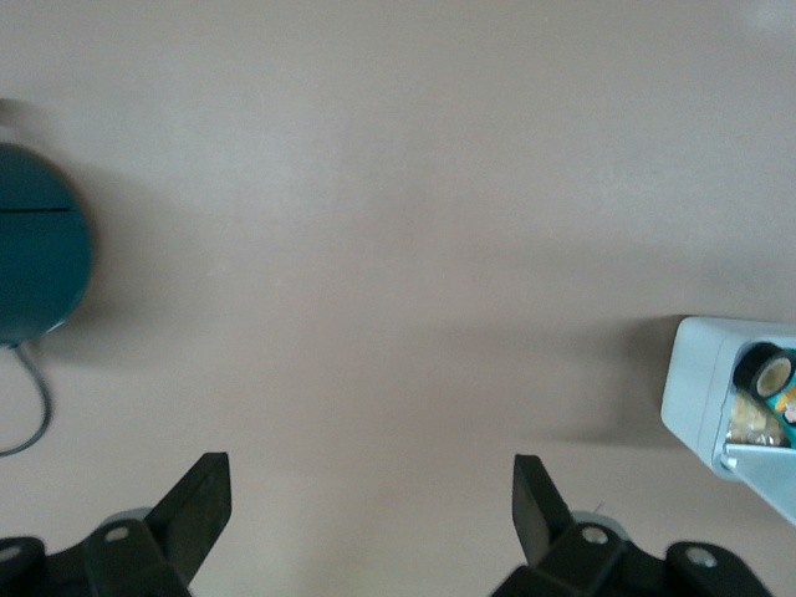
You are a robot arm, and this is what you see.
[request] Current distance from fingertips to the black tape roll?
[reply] 43.3 centimetres.
